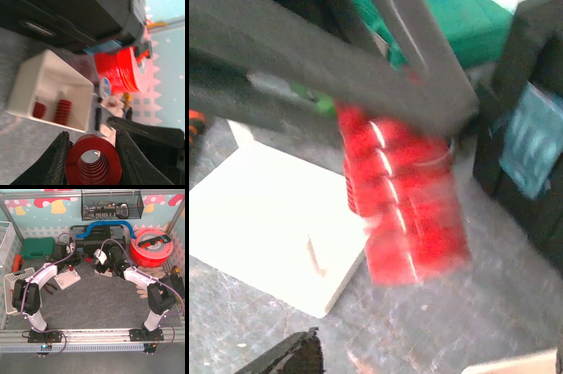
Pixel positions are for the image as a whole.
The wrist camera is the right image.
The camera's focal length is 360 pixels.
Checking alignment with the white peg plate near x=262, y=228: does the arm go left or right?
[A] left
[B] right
A
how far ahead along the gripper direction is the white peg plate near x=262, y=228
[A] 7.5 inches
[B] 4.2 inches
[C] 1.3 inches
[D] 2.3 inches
A
